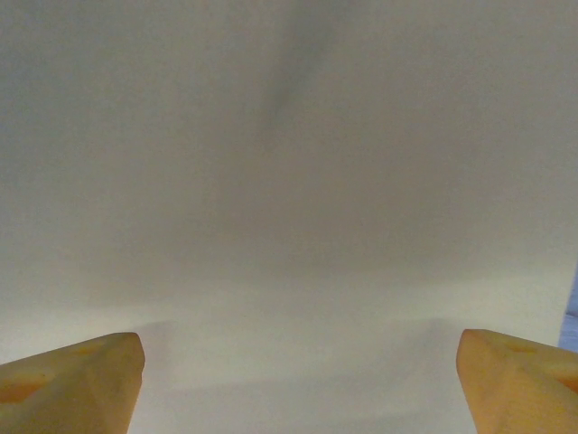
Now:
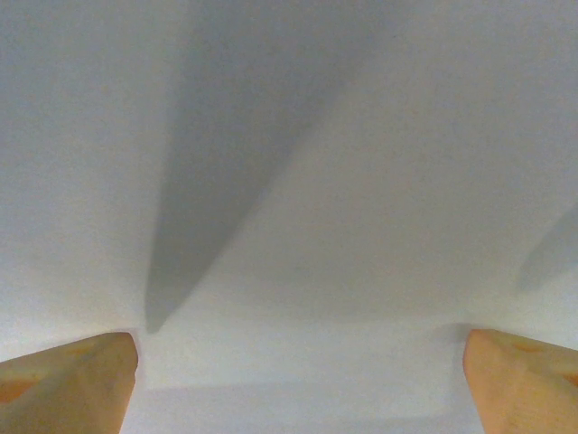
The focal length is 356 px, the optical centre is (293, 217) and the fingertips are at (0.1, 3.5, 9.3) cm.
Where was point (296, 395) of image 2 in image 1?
[297, 388]
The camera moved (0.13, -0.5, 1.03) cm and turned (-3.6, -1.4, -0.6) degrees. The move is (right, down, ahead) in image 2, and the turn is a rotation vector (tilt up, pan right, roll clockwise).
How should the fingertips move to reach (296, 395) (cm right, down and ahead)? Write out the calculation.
In image 1: (297, 388)
Lens distortion: small
Corrected for the turn = (297, 388) rotated by (3.6, 1.4, 0.6) degrees = (304, 361)
Disparity in y = 361 - 395 = -34 px
Pixels from centre = 361 - 217 = 144 px
Depth = (focal length · move down - pixels from centre · move ahead) / disparity = (356 · (-0.5) - 144 · 1.03) / (-34) = (-178 - 148.32) / (-34) = -326.32 / (-34) = 9.6 cm
Right of the camera = (x - centre x) · depth / focal length = (296 - 293) · 9.6 / 356 = 0.1 cm
Down from the camera = (y - centre y) · depth / focal length = (395 - 217) · 9.6 / 356 = 4.8 cm
Offset = (right, down, depth) - fingertips = (0.1, 4.8, 9.6) - (0.1, 3.5, 9.3) = (0.0, 1.3, 0.3) cm
Between the fingers? maybe
